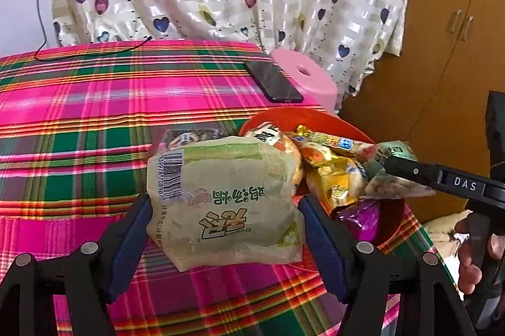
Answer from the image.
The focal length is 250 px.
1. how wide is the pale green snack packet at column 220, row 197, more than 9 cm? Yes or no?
No
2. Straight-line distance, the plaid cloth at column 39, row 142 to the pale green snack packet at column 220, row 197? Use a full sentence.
The distance separating the plaid cloth at column 39, row 142 and the pale green snack packet at column 220, row 197 is roughly 29.9 cm.
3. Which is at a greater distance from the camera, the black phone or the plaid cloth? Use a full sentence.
Of the black phone and the plaid cloth, the more remote from the camera is the black phone.
